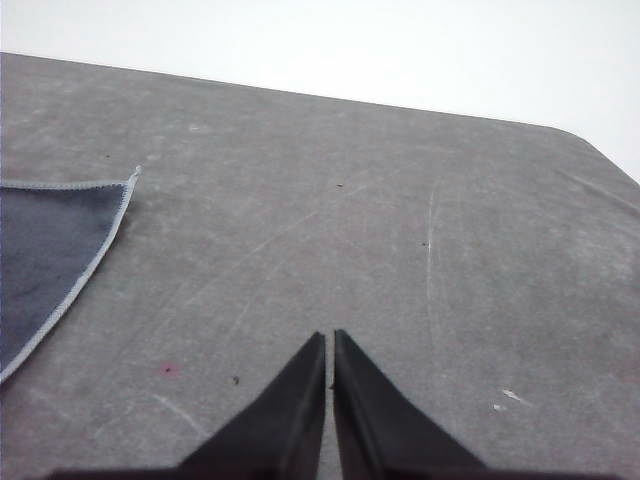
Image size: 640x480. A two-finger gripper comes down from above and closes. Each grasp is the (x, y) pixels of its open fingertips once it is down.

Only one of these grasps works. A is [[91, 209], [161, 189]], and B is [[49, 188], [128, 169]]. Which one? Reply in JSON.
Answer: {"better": "A", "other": "misses"}

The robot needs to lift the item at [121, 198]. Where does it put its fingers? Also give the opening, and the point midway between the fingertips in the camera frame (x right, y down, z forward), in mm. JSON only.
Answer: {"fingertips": [[89, 202], [148, 184]], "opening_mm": 50, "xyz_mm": [-170, -37, 370]}

